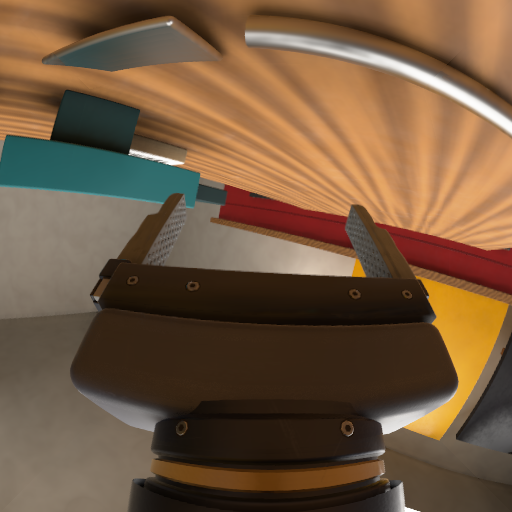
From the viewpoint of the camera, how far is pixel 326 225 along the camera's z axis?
6.368 ft

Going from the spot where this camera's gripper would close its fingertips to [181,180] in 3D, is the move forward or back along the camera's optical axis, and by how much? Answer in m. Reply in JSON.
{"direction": "forward", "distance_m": 0.075}

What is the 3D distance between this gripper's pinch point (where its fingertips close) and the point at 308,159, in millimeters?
173

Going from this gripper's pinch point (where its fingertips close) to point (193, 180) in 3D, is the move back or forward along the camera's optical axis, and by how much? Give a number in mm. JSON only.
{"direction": "forward", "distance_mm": 86}

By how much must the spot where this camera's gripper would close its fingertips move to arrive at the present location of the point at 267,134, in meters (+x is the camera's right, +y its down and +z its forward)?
(0.004, -0.094, 0.071)

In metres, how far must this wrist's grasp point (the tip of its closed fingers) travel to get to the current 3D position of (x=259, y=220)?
2.242

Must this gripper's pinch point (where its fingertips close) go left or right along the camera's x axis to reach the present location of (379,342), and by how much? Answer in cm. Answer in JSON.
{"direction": "right", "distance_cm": 2.5}

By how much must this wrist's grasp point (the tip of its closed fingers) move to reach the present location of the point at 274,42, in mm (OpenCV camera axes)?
(-1, -54, -89)

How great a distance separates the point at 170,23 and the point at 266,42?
1.52 inches

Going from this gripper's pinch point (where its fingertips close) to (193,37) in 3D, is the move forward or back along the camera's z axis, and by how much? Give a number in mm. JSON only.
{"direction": "back", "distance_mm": 92}

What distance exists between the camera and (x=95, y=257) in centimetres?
406.3

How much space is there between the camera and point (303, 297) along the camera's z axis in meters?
0.071

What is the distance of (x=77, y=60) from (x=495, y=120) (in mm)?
204

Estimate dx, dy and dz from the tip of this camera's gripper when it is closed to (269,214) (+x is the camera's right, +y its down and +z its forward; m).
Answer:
(0.120, -0.362, 2.143)

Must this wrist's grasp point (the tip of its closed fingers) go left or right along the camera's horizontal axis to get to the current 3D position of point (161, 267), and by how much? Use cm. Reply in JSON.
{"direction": "left", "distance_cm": 4.0}

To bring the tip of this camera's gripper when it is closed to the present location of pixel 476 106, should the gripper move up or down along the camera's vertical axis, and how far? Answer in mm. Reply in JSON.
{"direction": "up", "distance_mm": 35}

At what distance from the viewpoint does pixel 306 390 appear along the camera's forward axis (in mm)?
48

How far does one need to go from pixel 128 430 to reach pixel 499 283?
357.1 centimetres

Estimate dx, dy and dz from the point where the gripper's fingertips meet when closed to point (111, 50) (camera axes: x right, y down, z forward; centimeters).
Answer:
(-7.3, -6.2, -9.1)

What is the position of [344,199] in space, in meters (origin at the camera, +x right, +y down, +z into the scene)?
(0.214, -0.136, 0.558)
